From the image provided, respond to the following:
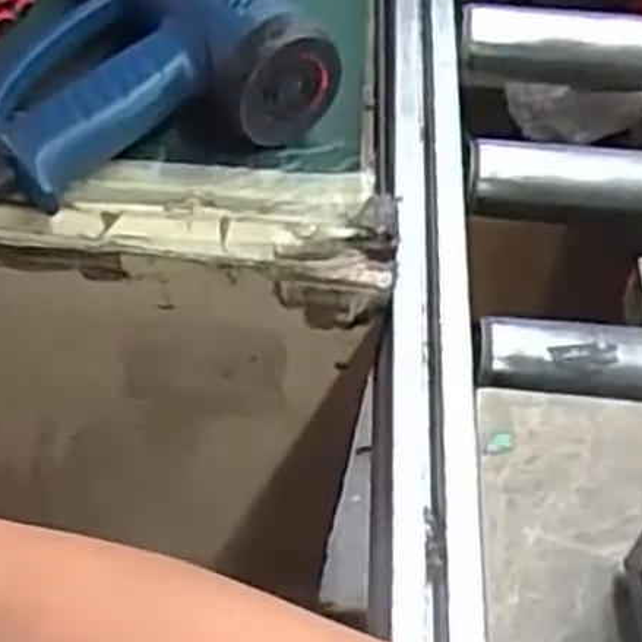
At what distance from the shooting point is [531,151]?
2.215 feet

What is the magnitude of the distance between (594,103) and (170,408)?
710 millimetres

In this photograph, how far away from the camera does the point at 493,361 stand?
57.2 centimetres

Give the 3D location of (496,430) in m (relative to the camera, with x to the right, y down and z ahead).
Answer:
(0.082, 0.053, 0.507)

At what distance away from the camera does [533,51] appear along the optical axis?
778 millimetres

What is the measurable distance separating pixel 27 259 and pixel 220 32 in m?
0.161

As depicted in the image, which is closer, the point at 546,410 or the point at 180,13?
the point at 546,410

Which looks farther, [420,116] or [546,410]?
[420,116]

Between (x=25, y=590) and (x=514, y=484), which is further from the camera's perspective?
(x=514, y=484)

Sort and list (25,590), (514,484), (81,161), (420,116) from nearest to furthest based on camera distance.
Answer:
(25,590) < (514,484) < (81,161) < (420,116)

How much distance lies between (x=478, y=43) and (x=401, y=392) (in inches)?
13.89

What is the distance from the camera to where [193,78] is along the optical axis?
58.8cm

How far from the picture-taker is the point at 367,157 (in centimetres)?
60.4

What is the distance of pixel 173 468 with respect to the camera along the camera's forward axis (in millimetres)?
678

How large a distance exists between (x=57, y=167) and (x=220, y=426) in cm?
18.9

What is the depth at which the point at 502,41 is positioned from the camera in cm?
78.5

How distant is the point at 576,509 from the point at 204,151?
0.923 ft

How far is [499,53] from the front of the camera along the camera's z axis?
2.582 feet

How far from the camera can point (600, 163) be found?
678 mm

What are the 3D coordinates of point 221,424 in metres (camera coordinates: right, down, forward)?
(-0.062, 0.065, 0.651)

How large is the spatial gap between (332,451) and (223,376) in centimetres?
8.4

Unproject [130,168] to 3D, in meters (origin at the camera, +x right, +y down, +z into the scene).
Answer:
(-0.106, -0.084, 0.590)

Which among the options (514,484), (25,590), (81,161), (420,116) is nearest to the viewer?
(25,590)
